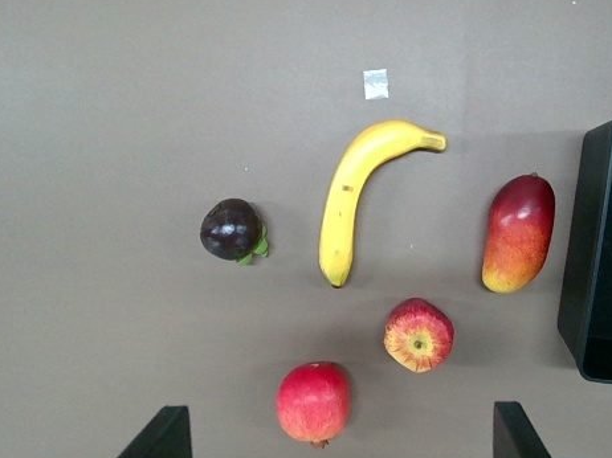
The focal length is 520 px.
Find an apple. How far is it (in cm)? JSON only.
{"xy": [419, 331], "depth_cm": 49.4}
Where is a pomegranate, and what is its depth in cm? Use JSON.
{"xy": [313, 397], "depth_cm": 50.6}
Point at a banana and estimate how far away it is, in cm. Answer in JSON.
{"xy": [390, 139], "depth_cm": 50.0}
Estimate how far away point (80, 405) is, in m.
0.584
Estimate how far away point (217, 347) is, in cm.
56.9
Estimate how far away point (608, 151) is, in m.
0.440
